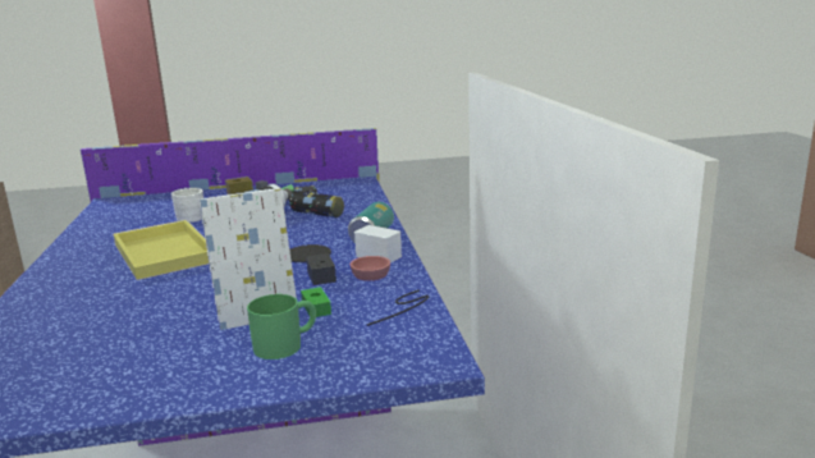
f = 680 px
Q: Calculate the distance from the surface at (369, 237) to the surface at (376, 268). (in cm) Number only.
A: 7.1
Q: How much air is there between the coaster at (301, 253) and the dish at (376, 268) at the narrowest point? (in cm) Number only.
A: 9.7
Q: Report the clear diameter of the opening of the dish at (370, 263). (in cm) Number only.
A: 6.8
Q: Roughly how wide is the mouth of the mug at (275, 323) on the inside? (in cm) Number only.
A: 7.1
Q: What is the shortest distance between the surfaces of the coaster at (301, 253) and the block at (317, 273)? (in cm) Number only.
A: 5.0
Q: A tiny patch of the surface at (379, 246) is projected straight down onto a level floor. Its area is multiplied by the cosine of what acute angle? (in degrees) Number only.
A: 90
